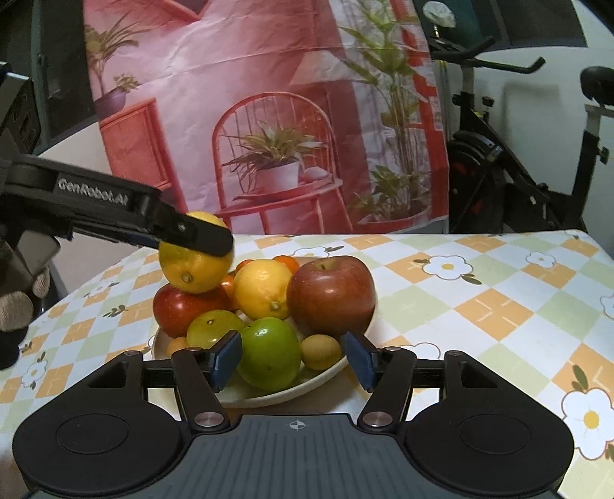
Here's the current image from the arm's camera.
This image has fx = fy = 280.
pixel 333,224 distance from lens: 1019 millimetres
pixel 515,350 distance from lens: 154 millimetres
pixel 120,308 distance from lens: 359 millimetres
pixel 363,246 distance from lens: 374 millimetres
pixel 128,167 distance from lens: 751 millimetres
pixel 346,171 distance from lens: 954 millimetres
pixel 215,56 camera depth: 690 millimetres
